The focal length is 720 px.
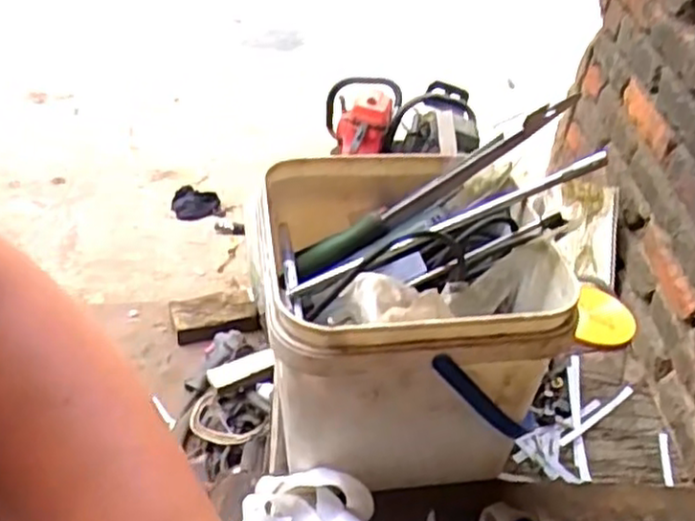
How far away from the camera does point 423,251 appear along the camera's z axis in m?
0.538

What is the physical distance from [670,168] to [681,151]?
29 millimetres

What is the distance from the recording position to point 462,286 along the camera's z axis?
0.508m

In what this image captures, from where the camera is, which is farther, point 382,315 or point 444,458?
point 444,458

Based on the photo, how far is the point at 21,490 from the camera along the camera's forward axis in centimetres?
24.7

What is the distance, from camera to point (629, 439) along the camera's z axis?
24.71 inches

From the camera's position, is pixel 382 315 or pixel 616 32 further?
pixel 616 32

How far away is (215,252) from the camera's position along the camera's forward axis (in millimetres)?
2483

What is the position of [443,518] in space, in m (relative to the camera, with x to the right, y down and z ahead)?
(0.075, 0.202, 0.563)

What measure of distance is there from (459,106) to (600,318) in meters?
1.222

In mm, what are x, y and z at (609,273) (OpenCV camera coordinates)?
(421, 21, 1157)

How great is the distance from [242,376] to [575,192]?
84.0 cm

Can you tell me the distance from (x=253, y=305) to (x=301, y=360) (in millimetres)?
1417

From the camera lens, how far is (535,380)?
49.8 centimetres

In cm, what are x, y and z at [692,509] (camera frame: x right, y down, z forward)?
(27.2, 19.7, 56.7)

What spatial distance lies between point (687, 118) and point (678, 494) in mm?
541

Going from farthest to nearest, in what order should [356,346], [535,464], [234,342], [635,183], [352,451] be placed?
[234,342] → [635,183] → [535,464] → [352,451] → [356,346]

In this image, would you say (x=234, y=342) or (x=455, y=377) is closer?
(x=455, y=377)

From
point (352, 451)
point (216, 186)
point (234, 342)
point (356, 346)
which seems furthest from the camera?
point (216, 186)

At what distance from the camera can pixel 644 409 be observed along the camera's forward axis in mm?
649

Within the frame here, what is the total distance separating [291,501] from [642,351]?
0.702 m

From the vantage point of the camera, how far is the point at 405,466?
0.555 metres

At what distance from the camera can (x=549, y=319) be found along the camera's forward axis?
1.480 feet
